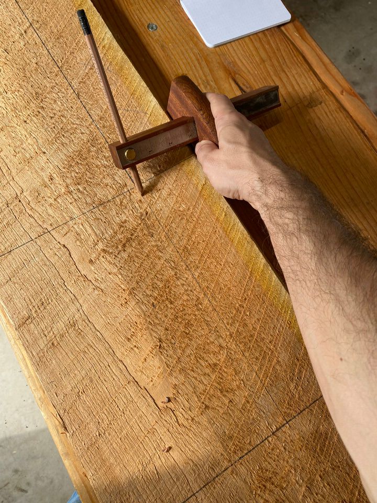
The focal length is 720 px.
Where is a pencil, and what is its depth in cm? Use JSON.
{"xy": [107, 89], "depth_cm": 65.6}
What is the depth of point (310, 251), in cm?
63.2
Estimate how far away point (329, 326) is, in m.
0.592
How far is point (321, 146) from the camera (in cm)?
76.3
